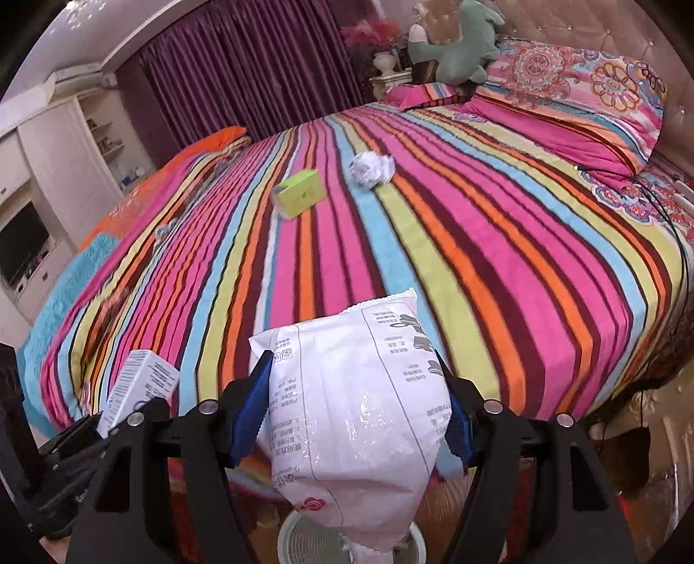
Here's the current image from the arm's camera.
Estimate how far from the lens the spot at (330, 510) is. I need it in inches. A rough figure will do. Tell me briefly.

Measured from the camera, the spot at (330, 510) is 3 in away.

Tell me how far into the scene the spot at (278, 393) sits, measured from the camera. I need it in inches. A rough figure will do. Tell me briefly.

The z-distance from the camera to the spot at (278, 393) is 4 in.

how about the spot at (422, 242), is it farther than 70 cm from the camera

No.

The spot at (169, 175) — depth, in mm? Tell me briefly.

The spot at (169, 175) sits 788 mm from the camera.

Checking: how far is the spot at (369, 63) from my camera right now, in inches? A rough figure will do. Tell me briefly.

The camera is separated from the spot at (369, 63) by 67 in.

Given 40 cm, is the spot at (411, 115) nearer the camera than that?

No.

